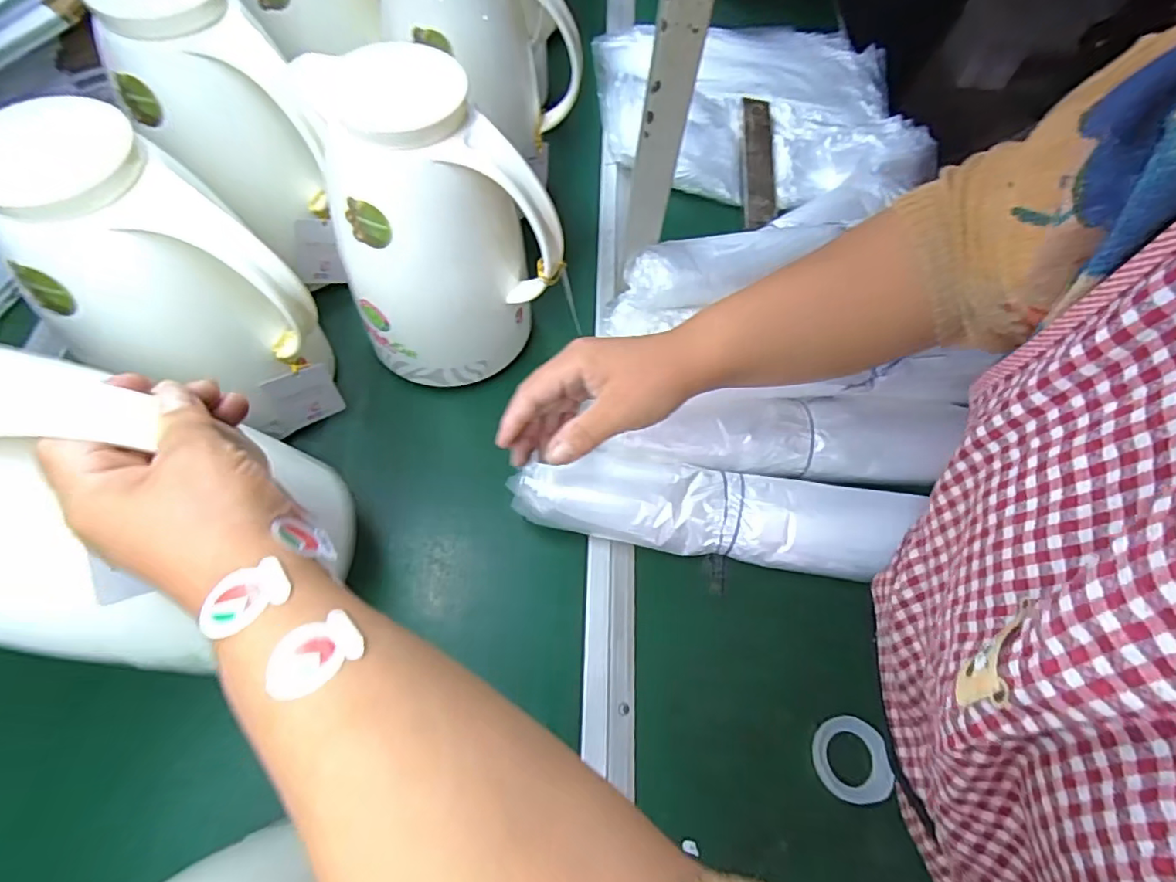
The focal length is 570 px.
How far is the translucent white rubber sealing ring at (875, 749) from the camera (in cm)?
43.0
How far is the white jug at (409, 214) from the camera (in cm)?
46.4
